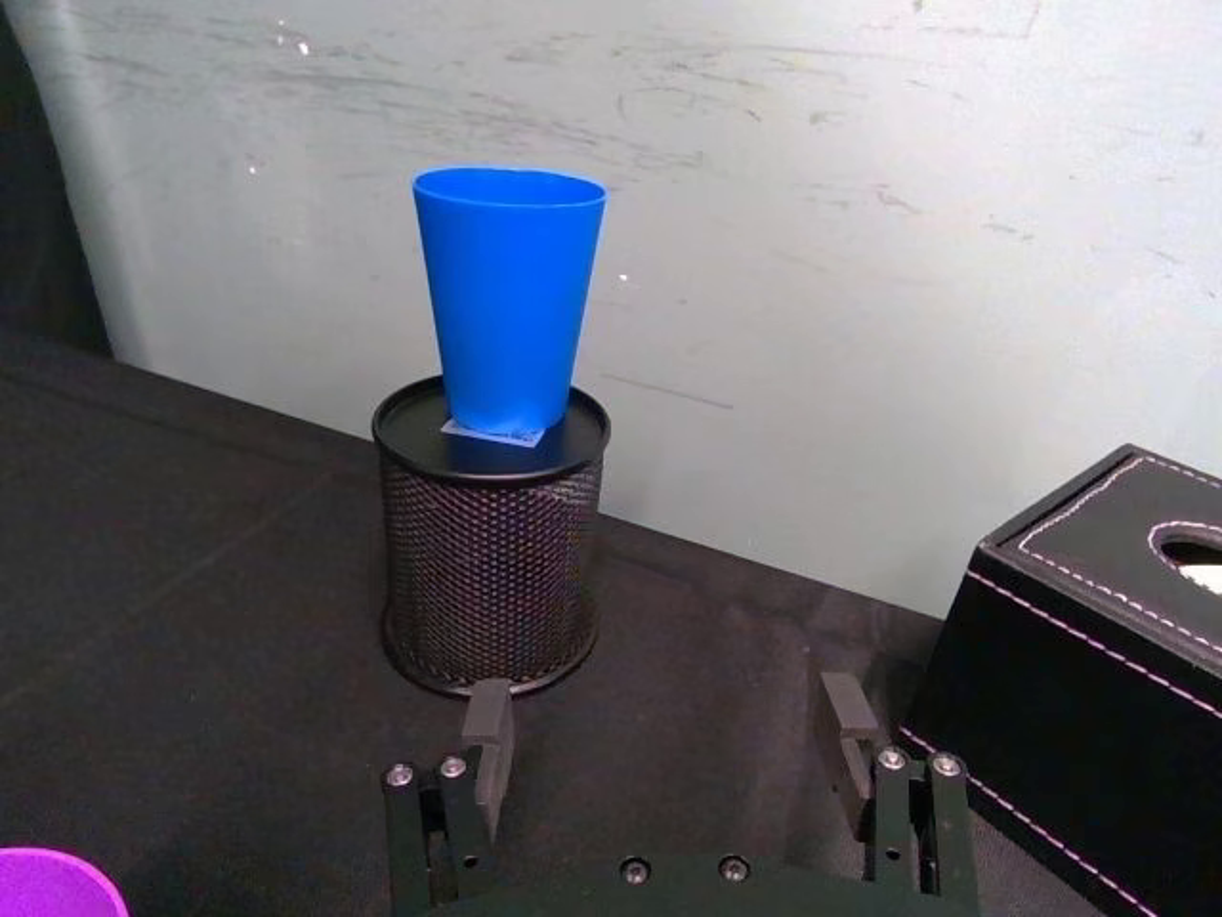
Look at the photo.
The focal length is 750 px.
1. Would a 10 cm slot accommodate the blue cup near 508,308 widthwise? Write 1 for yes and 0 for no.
1
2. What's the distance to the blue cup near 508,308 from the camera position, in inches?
9.3 in
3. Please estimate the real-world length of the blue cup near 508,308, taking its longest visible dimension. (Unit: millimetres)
94 mm
